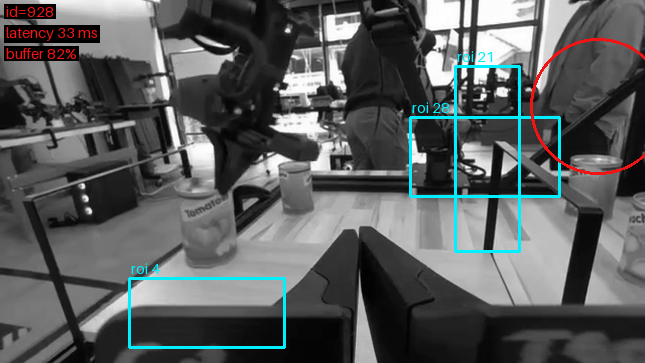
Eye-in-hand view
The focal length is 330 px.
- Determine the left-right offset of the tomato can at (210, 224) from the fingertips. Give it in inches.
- 5.9 inches to the left
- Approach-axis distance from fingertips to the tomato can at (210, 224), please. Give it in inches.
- 9.9 inches
